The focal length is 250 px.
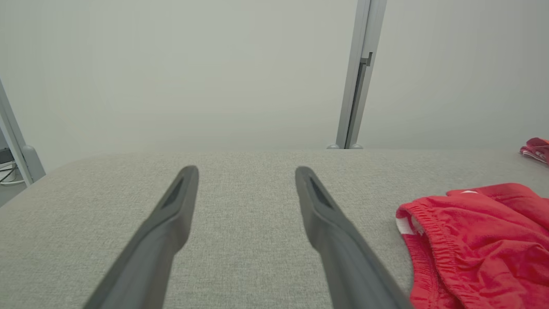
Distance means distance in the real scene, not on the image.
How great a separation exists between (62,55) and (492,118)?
1226mm

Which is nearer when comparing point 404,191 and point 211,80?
point 404,191

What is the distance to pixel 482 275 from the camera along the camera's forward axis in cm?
20.3

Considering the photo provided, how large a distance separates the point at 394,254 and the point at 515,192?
15.3 cm

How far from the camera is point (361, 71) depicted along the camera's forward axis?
2.305ft

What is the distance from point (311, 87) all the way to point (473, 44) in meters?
0.427

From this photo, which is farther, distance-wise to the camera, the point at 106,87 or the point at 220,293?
the point at 106,87

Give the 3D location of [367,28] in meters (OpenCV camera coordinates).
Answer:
(0.233, -0.315, 0.646)

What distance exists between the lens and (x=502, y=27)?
0.656 meters

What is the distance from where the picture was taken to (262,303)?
7.93 inches

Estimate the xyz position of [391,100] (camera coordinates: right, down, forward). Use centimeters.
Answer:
(32.7, -15.1, 73.2)

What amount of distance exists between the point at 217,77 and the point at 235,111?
10.6 centimetres

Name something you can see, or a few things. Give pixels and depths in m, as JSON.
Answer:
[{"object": "garment", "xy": [497, 252], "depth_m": 0.212}]

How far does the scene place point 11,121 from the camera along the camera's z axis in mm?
687

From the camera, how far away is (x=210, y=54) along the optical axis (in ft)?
2.103

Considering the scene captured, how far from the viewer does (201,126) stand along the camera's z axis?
2.389 feet

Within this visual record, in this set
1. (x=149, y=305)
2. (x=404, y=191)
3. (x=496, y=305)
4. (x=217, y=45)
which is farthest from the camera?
(x=217, y=45)

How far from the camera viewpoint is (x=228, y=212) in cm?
29.3
